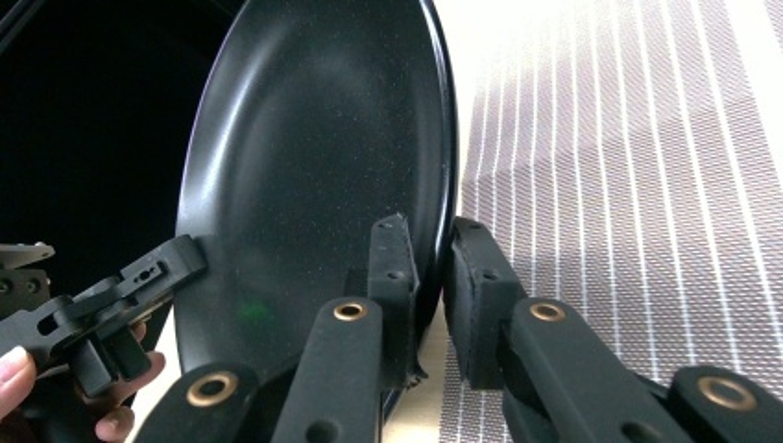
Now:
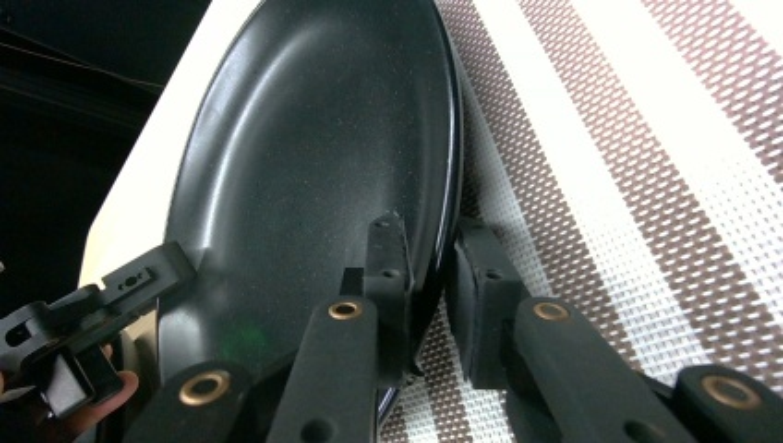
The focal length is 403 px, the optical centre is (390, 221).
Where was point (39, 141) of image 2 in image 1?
[193, 36]
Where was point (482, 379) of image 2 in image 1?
on the gripper
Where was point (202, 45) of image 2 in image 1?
out of view
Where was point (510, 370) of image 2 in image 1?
on the gripper
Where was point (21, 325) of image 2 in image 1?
moved
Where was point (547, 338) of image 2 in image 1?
on the gripper
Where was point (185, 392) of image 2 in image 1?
on the gripper
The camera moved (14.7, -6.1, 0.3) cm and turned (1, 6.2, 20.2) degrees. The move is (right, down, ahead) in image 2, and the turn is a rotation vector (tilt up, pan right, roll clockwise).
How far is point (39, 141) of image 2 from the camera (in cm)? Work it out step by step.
Match in image 1: (193, 36)
Lens distortion: small
Without the rotation = (193, 36) rotated by (-1, -6.2, -20.2) degrees = (82, 124)
Disparity in x = 82 - 39 = 43 px
Pixels from centre = 82 - 390 = -308 px
Depth = (focal length * move right - pixels from centre * move ahead) / disparity = (403 * 14.7 - (-308) * 0.3) / 43 = (5924.1 - (-92.4)) / 43 = 6016.5 / 43 = 139.9 cm
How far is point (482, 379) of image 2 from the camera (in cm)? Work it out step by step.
Match in image 1: it moves with the camera, so can't triangulate
Depth by eye ~ 7.3 cm
